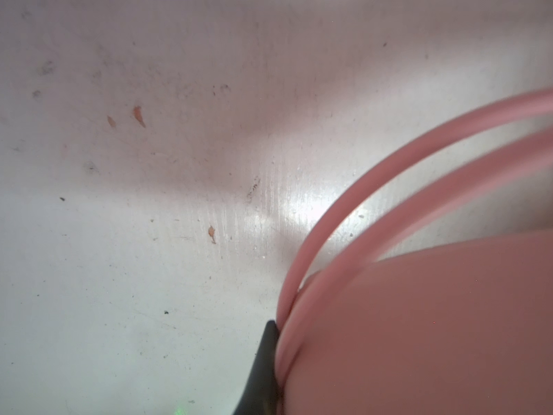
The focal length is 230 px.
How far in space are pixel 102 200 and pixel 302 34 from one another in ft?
0.392

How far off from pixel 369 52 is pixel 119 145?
0.117 metres

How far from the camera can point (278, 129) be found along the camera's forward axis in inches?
4.27

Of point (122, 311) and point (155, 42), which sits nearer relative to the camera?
point (155, 42)

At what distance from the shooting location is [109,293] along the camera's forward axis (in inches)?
5.81

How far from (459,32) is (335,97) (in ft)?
0.183

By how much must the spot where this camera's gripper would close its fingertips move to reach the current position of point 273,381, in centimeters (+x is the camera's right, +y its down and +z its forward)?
(-0.3, -0.4, -2.9)

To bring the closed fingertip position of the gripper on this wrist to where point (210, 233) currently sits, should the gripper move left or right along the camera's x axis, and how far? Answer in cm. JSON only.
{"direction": "left", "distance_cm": 3.9}

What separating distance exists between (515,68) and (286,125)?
0.346ft

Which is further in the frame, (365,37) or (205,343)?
(205,343)

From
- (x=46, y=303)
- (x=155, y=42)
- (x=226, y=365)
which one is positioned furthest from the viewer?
(x=226, y=365)

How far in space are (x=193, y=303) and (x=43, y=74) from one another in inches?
5.10

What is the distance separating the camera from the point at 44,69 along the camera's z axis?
0.094 metres

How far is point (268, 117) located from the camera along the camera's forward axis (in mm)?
106

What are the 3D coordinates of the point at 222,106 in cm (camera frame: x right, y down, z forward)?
(-2.4, -4.2, 10.3)

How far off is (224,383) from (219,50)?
223 millimetres

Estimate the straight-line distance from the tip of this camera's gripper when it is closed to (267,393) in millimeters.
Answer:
33

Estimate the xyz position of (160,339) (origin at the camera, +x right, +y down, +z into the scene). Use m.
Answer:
(-0.082, 0.087, 0.168)

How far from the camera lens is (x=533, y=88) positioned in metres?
0.105

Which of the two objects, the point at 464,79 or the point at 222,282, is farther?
the point at 222,282

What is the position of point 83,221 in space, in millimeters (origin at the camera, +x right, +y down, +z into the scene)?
(-101, 7, 125)

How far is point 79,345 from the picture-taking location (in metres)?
0.167

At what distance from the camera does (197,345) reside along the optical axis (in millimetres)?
174

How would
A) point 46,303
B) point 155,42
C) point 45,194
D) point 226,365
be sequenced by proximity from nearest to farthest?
point 155,42
point 45,194
point 46,303
point 226,365

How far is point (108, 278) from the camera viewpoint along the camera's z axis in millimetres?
142

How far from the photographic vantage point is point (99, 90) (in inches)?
3.87

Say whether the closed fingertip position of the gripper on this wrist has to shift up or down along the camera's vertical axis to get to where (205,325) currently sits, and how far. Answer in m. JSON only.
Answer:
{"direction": "down", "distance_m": 0.028}
